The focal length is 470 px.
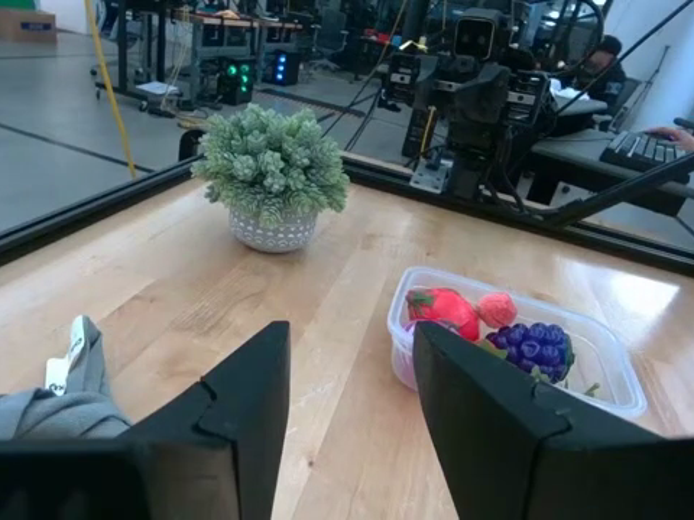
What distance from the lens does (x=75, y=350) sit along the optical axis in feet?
0.890

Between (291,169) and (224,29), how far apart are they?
13.256 ft

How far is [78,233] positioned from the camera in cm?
44.0

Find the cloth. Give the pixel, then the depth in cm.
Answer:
(29, 416), 22.4 cm

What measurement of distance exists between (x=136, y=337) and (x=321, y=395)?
0.465 feet

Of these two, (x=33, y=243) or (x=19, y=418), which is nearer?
(x=19, y=418)

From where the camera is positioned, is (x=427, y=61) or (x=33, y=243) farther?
(x=427, y=61)

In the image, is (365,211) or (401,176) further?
(401,176)

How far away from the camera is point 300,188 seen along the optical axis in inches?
16.93

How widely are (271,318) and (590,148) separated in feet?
3.385

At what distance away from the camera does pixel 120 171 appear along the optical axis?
2621mm

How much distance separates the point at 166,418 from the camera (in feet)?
0.199

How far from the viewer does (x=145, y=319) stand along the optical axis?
1.157 ft

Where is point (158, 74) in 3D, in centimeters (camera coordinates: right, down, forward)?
(-160.5, -157.7, 386.1)

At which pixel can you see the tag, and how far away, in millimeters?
(61, 369), 278 millimeters

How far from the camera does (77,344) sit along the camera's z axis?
27.5 cm

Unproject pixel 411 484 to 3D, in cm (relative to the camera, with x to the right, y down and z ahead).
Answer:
(3.7, 13.2, 27.6)

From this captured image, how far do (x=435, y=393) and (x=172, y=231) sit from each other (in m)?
0.446

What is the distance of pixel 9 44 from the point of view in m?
4.960
